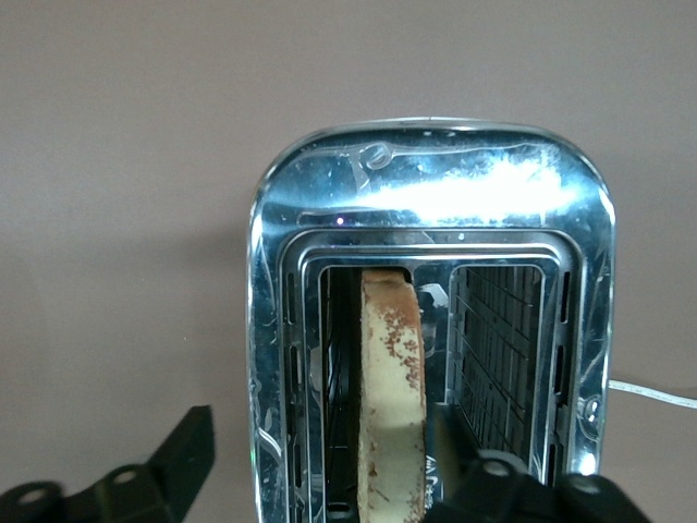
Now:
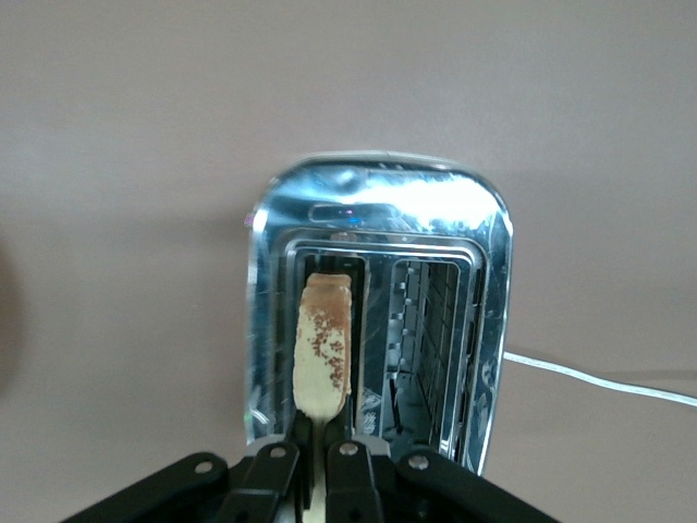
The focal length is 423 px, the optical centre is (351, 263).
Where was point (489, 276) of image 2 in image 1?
[586, 281]
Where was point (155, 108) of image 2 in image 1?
[126, 106]
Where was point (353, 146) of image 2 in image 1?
hidden
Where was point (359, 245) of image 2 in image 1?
[399, 249]
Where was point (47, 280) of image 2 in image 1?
[8, 319]
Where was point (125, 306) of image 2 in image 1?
[104, 344]
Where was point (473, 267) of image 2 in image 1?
[560, 270]
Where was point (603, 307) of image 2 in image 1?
[677, 311]
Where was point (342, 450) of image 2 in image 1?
on the gripper
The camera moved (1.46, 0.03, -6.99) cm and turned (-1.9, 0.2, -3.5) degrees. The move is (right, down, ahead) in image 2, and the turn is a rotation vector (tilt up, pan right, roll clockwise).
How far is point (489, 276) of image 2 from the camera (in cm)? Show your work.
Match in image 1: (586, 281)
Lens distortion: small
Corrected for the turn = (586, 281) rotated by (1.9, -0.2, 3.5) degrees = (583, 281)
Parallax in x = 583 - 489 = 94 px
Pixels from centre = 583 - 351 = 232 px
Depth = (focal length * move right - pixels from centre * move ahead) / parallax = (423 * 1.46 - 232 * (-6.99)) / 94 = (617.58 - (-1621.68)) / 94 = 2239.26 / 94 = 23.8 cm
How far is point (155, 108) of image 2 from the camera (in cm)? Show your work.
Match in image 1: (126, 106)
Lens distortion: small
Corrected for the turn = (126, 106) rotated by (1.9, -0.2, 3.5) degrees = (132, 76)
Parallax in y = 76 - 108 = -32 px
Pixels from centre = 76 - 263 = -187 px
Depth = (focal length * move down - pixels from centre * move ahead) / parallax = (423 * 0.03 - (-187) * (-6.99)) / (-32) = (12.69 - 1307.13) / (-32) = -1294.44 / (-32) = 40.5 cm
